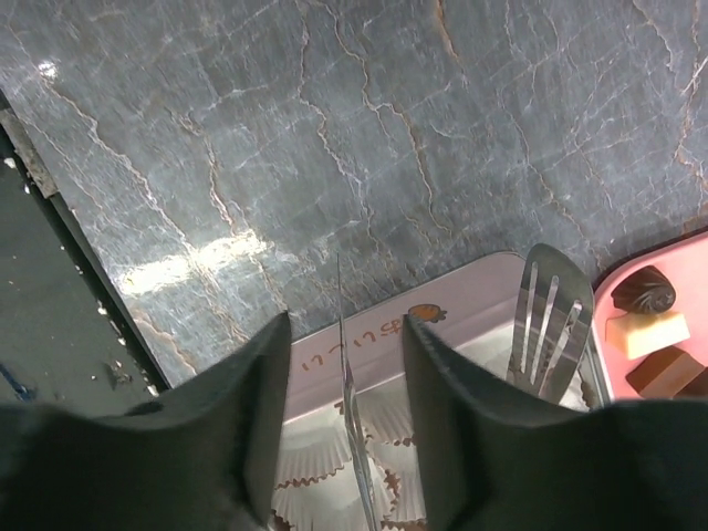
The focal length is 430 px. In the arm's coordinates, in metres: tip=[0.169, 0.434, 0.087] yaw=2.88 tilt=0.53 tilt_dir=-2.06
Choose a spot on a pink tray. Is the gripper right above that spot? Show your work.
Pink tray: at (682, 260)
Spot straight below the gripper: (328, 258)
Offset right in the picture ≈ 0.194 m
Offset up in the picture ≈ -0.009 m
Picture right, in the arm's axes = (cos(yaw), sin(yaw)) = (cos(2.88), sin(2.88)) = (-0.966, 0.259)
Picture up, in the arm's axes = (-sin(yaw), cos(yaw)) = (-0.259, -0.966)
Move = offset right * picture right + offset up * picture up = 0.194 * (-0.966, 0.259) + (-0.009) * (-0.259, -0.966) = (-0.185, 0.059) m
Goal = tip + move = (0.169, 0.434) + (-0.185, 0.059) = (-0.016, 0.493) m
Length of the move = sqrt((-0.185)^2 + 0.059^2) = 0.194 m
Lined up (within 0.02 m)? 0.194 >= 0.02, so no
